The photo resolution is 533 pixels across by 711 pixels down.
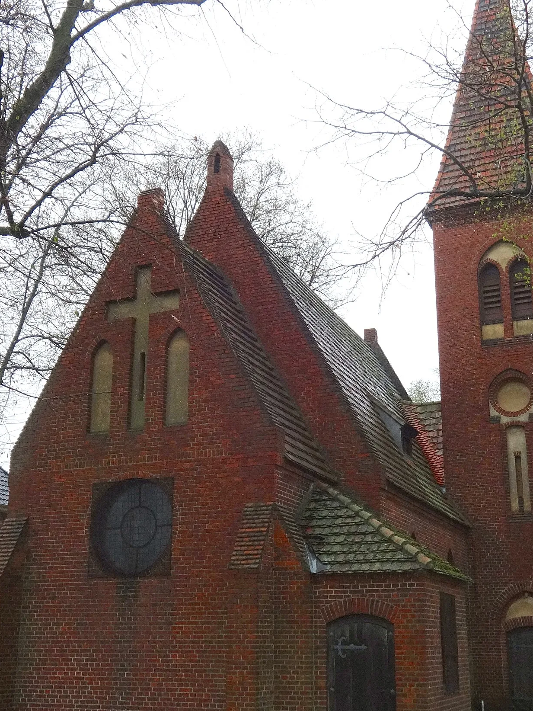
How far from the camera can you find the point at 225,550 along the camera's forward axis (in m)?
11.7

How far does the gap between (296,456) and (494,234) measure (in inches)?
408

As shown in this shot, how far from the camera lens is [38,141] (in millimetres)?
7128

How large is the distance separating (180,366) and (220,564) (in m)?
3.21

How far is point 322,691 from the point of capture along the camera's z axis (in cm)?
1106

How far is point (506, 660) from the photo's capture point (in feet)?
57.9

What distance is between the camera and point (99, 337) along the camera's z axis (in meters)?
13.9

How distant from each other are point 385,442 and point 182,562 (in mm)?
5326

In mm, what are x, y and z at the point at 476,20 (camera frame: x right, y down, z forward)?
(5515, -8748, 22191)

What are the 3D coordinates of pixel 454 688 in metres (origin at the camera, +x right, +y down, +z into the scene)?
(2.89, 5.11, 12.51)

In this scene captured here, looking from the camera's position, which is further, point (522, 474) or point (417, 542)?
point (522, 474)

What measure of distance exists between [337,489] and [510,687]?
7.60m

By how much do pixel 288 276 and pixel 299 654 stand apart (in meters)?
8.84

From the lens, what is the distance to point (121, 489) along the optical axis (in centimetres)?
1293

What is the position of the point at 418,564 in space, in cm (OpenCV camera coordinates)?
(202, 278, 1092)

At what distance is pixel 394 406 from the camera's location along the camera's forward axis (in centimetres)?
1952

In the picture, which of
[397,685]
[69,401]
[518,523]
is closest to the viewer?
[397,685]

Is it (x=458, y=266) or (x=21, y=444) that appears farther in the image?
(x=458, y=266)

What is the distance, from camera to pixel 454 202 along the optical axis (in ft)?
68.4

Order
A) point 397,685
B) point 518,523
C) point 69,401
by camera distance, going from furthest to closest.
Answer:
point 518,523 → point 69,401 → point 397,685

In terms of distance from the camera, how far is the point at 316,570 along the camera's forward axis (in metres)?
11.4

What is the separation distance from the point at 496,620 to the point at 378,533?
26.0ft

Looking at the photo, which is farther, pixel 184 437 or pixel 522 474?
pixel 522 474
